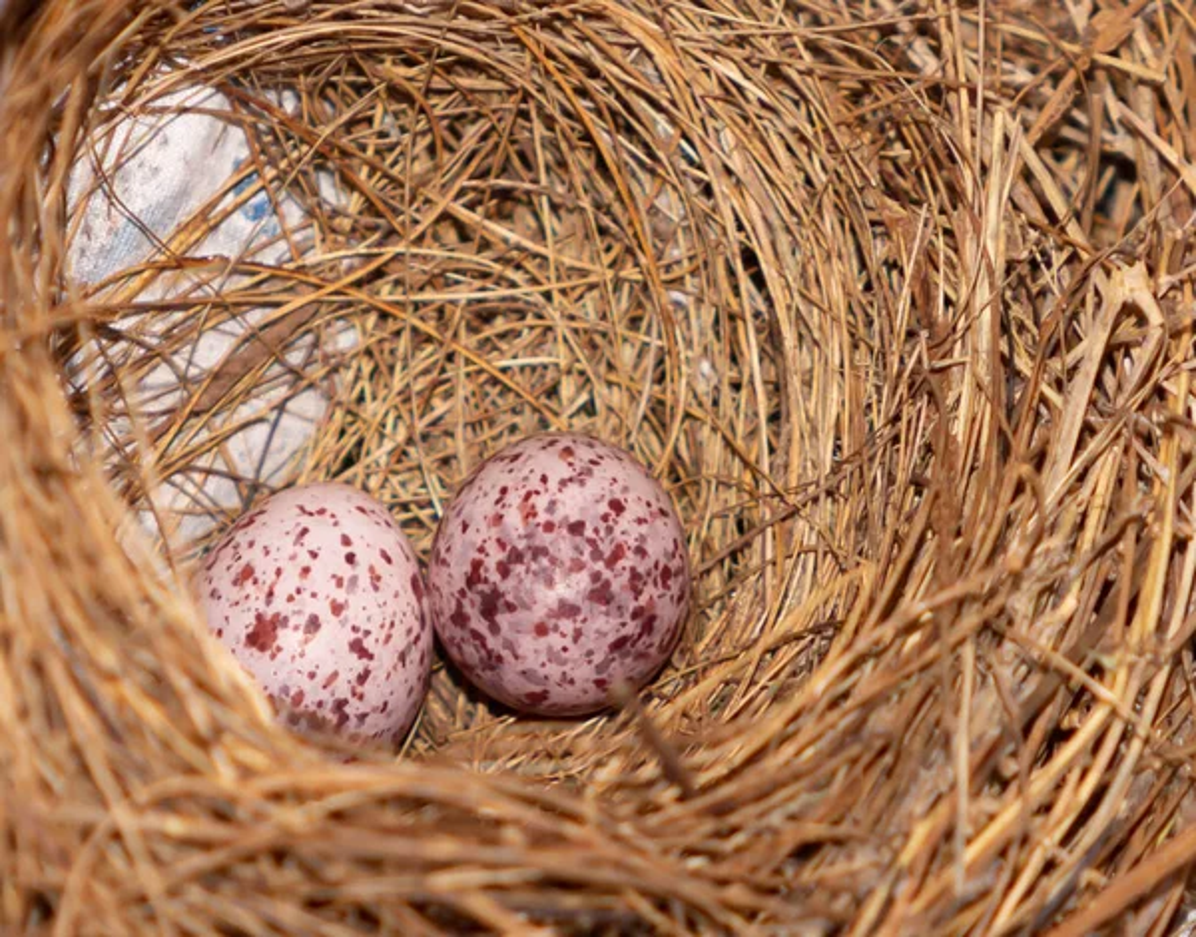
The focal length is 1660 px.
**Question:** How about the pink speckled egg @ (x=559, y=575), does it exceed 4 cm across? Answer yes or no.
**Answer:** No

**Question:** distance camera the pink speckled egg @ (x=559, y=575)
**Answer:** Roughly 9.9 cm

